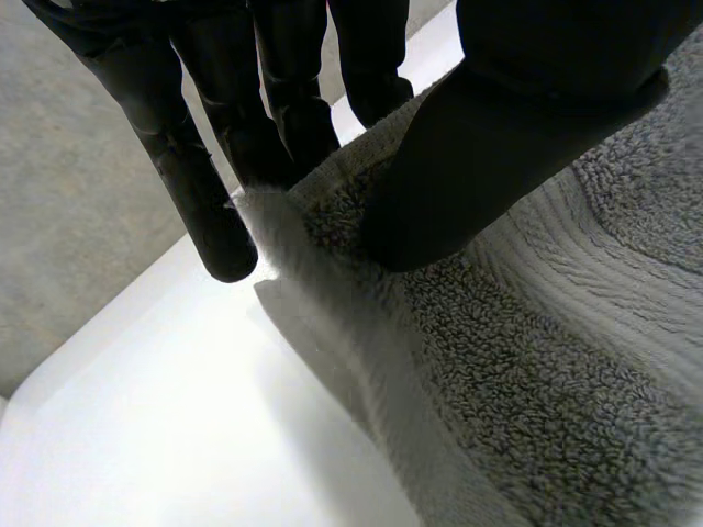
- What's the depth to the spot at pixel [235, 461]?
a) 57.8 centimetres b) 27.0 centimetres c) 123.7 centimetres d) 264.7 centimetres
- b) 27.0 centimetres
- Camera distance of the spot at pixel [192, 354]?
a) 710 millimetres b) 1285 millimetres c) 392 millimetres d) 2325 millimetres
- c) 392 millimetres
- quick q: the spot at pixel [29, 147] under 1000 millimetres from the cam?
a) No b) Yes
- b) Yes
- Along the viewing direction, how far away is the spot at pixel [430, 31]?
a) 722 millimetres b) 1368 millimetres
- a) 722 millimetres
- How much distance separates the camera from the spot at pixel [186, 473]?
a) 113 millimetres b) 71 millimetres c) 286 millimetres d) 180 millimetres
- c) 286 millimetres
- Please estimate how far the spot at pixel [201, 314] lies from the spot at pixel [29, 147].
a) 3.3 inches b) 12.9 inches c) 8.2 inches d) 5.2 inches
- b) 12.9 inches
